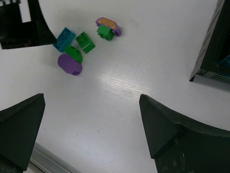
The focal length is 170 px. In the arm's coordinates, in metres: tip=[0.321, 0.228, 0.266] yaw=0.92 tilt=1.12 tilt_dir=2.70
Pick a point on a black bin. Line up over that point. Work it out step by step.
Black bin: at (213, 39)
Spot straight below the gripper: (140, 106)
Error right in the picture ≈ 0.124 m
Error up in the picture ≈ 0.083 m
Picture right, in the arm's axes = (cos(yaw), sin(yaw)) = (cos(0.92), sin(0.92)) = (0.606, 0.796)
Picture up, in the arm's axes = (-sin(yaw), cos(yaw)) = (-0.796, 0.606)
Move = error right · picture right + error up · picture up = 0.124 · (0.606, 0.796) + 0.083 · (-0.796, 0.606) = (0.009, 0.149) m
New position = tip + move = (0.321, 0.228) + (0.009, 0.149) = (0.330, 0.377) m
Distance to move = √(0.009² + 0.149²) = 0.149 m
Lined up already (within 0.02 m)? 0.149 ≥ 0.02, so no
